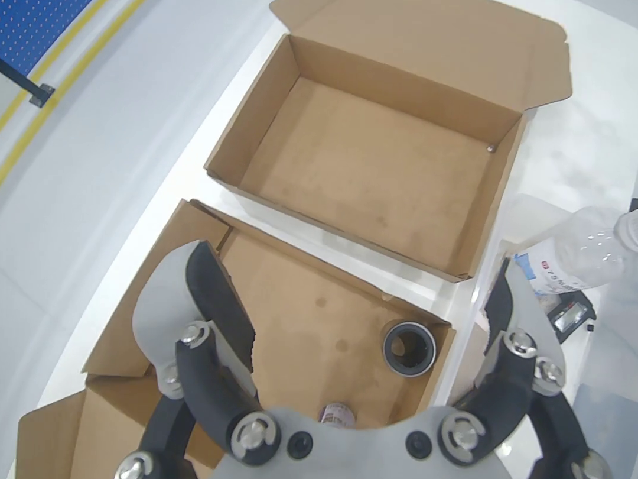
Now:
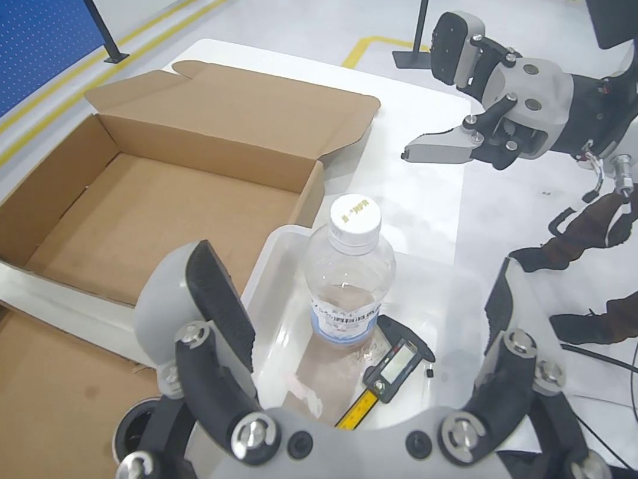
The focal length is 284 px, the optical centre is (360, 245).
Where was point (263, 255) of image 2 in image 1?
[500, 219]
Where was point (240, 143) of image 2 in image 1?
[443, 85]
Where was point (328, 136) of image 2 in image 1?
[523, 79]
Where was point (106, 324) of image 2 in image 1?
[321, 248]
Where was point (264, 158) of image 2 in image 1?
[462, 102]
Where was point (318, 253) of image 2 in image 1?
[587, 238]
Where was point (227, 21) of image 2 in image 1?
out of view
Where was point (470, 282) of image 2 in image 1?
out of view
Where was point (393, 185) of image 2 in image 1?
[574, 140]
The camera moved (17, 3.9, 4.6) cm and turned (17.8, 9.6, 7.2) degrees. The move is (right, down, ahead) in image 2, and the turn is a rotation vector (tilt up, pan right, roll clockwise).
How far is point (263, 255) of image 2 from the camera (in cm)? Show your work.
In image 1: (500, 219)
Lens distortion: small
With the camera's turn undone = (500, 219) rotated by (-17.8, -9.6, -7.2) degrees = (447, 293)
Shift in x = 447 - 263 = 184 px
Pixels from centre = 447 - 360 = 87 px
Depth = (focal length * move right - pixels from centre * move ahead) / shift = (284 * 17 - 87 * 4.6) / 184 = (4828 - 400.2) / 184 = 4427.8 / 184 = 24.1 cm
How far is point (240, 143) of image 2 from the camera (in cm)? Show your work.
In image 1: (443, 85)
Lens distortion: small
With the camera's turn undone = (443, 85) rotated by (-17.8, -9.6, -7.2) degrees = (374, 184)
Shift in x = 374 - 240 = 134 px
Pixels from centre = 374 - 360 = 14 px
Depth = (focal length * move right - pixels from centre * move ahead) / shift = (284 * 17 - 14 * 4.6) / 134 = (4828 - 64.4) / 134 = 4763.6 / 134 = 35.5 cm
